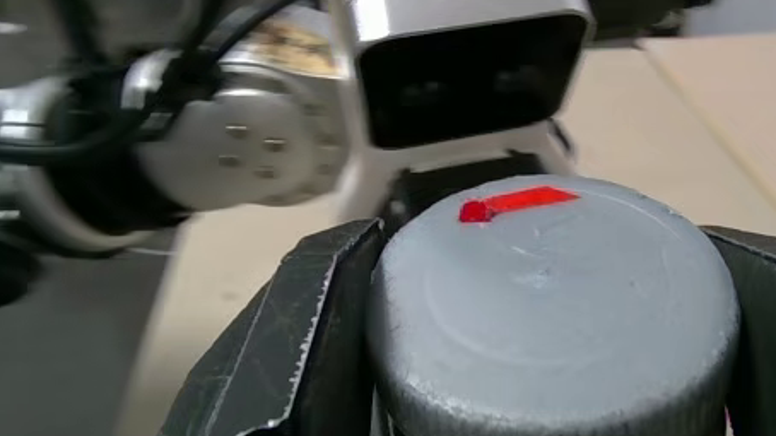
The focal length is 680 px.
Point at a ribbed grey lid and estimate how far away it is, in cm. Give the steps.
Position in the image: (554, 306)
Endpoints: (370, 330), (735, 330)
Span in pixels = 735 - 370 = 365 px
True span ≈ 4.2 cm
Depth = focal length · true span / span in pixels = 680 · 4.2 / 365 = 7.8 cm
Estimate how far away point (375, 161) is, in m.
0.14
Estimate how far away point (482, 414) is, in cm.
7.0
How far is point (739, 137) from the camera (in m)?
0.52
